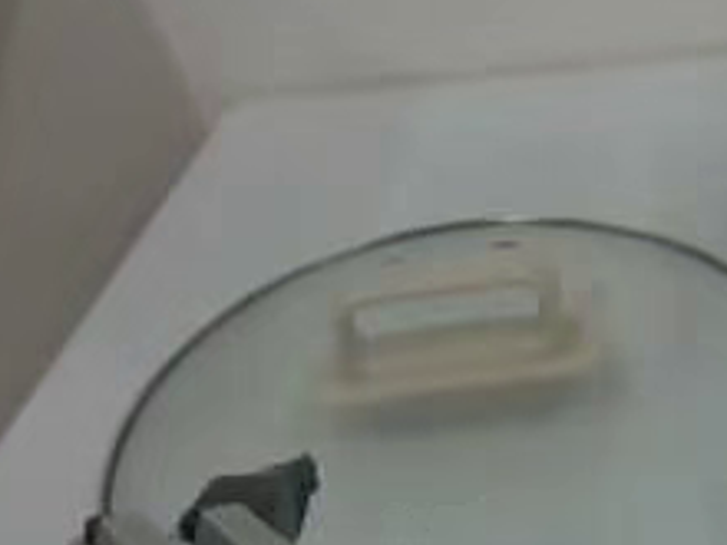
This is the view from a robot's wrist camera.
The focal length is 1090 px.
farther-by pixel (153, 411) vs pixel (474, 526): 9 centimeters.
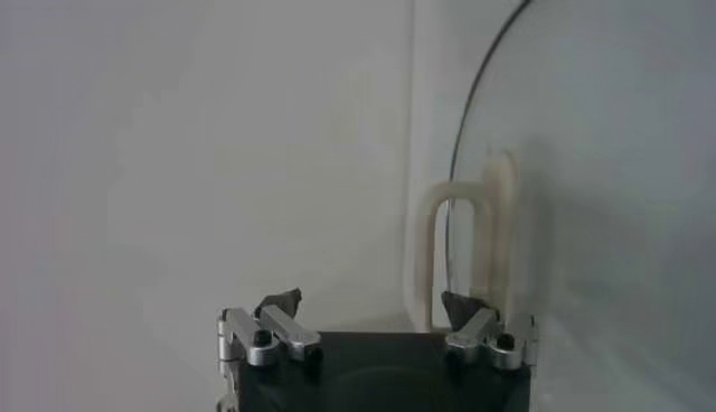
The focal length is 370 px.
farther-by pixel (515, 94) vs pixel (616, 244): 7 centimeters.
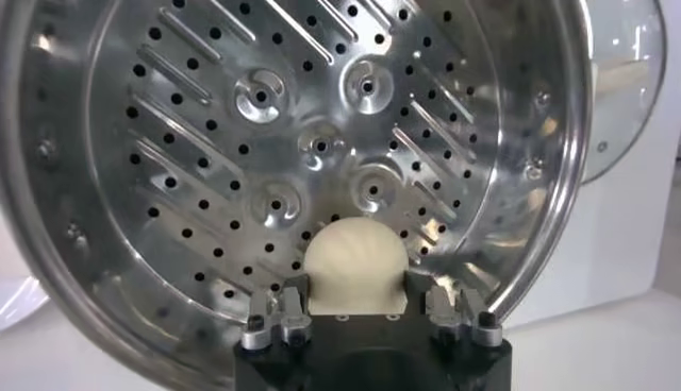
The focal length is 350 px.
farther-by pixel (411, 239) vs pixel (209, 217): 4 centimeters.
